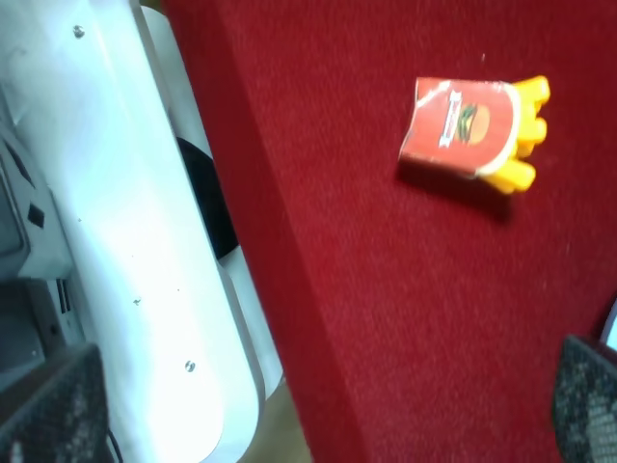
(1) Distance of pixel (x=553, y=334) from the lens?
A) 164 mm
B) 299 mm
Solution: B
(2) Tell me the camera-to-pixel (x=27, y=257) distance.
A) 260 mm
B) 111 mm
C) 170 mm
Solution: A
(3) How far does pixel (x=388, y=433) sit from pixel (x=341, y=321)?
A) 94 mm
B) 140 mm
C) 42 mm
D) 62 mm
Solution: D
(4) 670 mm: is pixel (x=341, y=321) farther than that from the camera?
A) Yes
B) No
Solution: B
